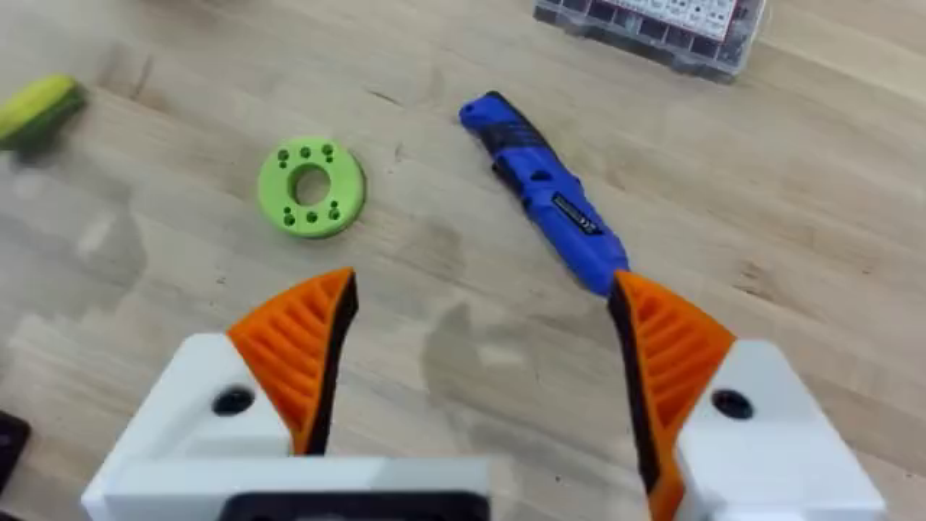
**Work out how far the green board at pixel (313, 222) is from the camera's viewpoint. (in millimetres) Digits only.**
470

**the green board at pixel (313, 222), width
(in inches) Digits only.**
3.6

